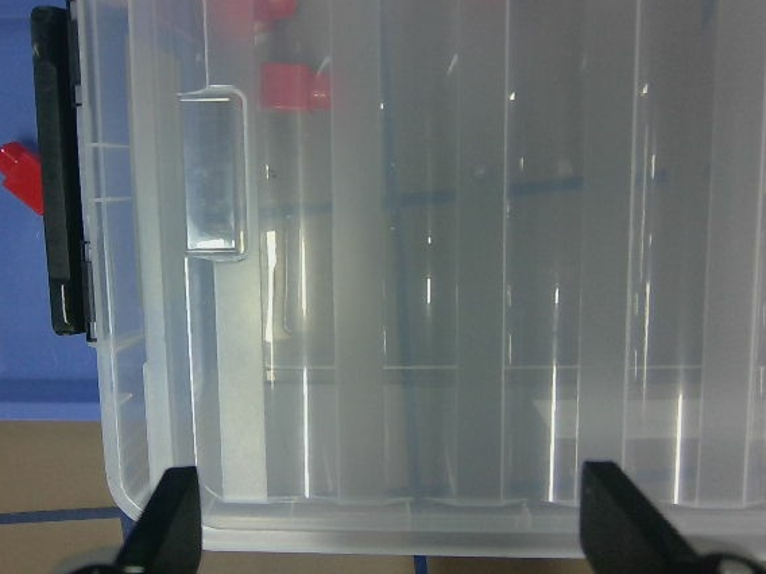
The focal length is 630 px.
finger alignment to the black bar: 16.1 centimetres to the left and 8.1 centimetres up
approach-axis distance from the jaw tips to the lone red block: 29.5 centimetres
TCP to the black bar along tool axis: 17.6 centimetres
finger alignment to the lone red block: 24.0 centimetres to the left and 8.2 centimetres up
